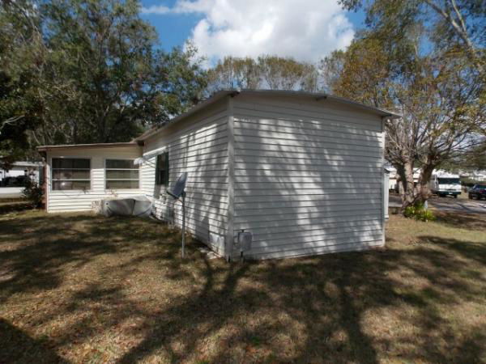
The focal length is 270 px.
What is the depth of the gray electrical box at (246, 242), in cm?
473.8
